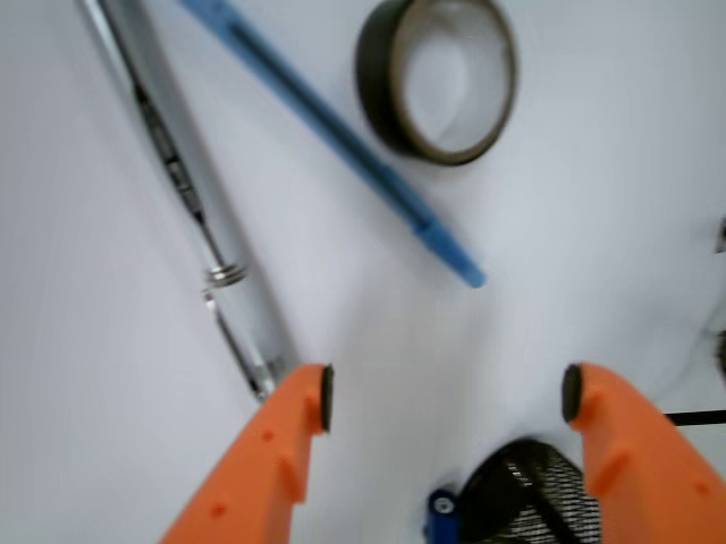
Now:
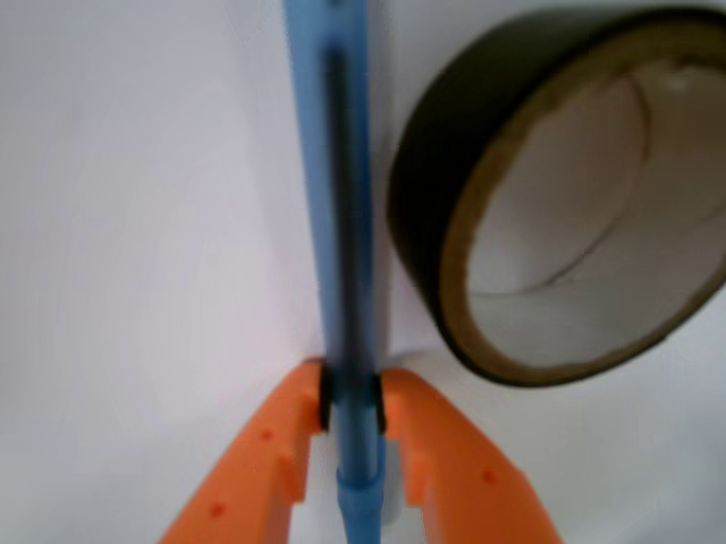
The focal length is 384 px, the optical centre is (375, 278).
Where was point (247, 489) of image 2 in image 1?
on the gripper
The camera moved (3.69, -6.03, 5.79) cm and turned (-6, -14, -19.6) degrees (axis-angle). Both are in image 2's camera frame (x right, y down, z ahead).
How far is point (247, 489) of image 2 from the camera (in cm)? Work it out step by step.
Match in image 1: it moves with the camera, so can't triangulate
Depth by eye: about 6.5 cm
